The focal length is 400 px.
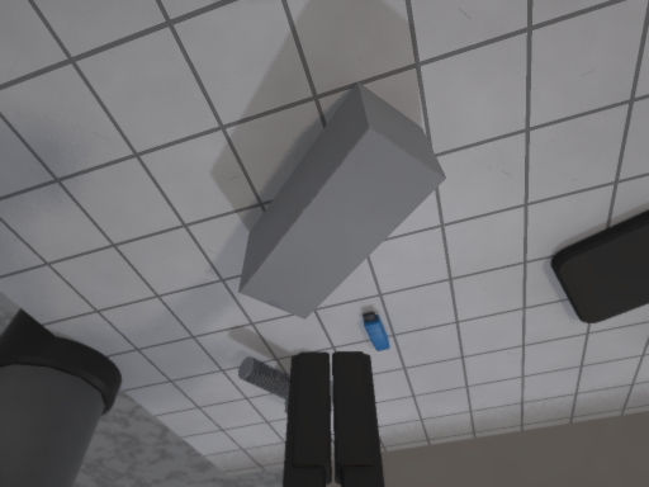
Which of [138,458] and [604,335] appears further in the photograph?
[138,458]

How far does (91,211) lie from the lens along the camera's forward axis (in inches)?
8.26

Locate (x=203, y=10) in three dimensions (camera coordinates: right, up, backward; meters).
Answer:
(-0.046, 0.087, -0.152)

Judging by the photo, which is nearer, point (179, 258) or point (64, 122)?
point (64, 122)

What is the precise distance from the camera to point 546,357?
0.308m

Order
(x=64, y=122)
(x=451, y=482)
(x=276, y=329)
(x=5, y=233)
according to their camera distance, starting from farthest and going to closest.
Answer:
(x=451, y=482) → (x=276, y=329) → (x=5, y=233) → (x=64, y=122)

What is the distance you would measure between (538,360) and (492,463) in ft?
1.024

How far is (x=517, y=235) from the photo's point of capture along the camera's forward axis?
228 millimetres

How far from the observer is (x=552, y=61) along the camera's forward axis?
0.167 meters

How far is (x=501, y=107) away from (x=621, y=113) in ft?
0.184

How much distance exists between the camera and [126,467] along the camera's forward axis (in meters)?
2.360

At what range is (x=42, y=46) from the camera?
15.9cm

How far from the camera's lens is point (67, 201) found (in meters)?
0.205

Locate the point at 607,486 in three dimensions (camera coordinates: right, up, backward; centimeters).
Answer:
(34.1, -29.2, -48.6)

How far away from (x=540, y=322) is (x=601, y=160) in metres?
0.127

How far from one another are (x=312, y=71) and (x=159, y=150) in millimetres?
80

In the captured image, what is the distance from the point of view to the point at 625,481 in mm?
485

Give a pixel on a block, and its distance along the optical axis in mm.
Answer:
(339,204), 157 mm

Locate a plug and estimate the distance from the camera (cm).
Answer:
[375,331], 26.9 cm
